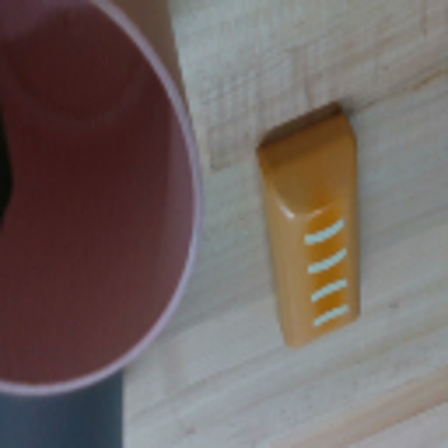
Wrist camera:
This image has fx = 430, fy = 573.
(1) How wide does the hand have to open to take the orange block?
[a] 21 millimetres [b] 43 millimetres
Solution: b
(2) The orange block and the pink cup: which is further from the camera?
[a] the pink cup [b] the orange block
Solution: b
